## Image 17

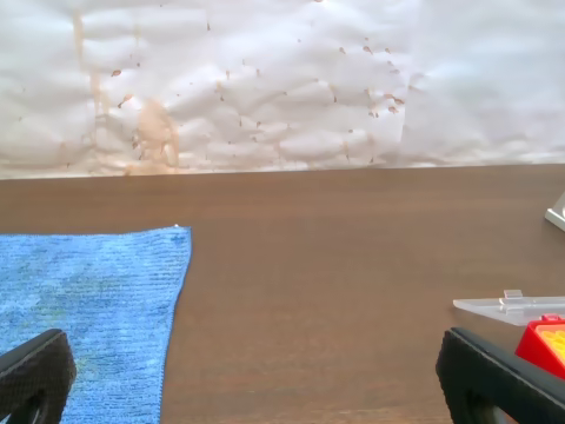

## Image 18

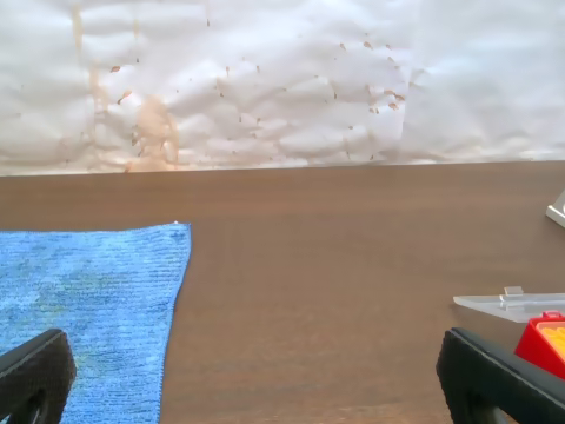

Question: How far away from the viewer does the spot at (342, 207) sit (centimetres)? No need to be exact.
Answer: 52 cm

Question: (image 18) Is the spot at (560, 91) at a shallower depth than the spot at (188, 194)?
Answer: No

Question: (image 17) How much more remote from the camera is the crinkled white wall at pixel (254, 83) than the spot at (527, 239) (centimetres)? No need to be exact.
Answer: 9 cm

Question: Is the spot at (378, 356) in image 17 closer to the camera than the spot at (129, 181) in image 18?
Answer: Yes

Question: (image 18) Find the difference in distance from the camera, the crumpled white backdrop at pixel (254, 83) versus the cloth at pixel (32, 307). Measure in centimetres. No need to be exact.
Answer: 24 cm

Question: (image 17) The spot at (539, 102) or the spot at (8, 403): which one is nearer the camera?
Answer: The spot at (8, 403)

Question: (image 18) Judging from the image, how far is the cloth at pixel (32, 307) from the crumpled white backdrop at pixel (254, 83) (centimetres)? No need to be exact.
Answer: 41 cm

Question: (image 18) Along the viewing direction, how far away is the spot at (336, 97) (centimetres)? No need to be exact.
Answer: 59 cm

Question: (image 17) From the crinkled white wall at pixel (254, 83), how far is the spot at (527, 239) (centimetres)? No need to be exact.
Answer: 41 cm

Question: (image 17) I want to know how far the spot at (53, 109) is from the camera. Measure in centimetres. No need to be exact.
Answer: 54 cm

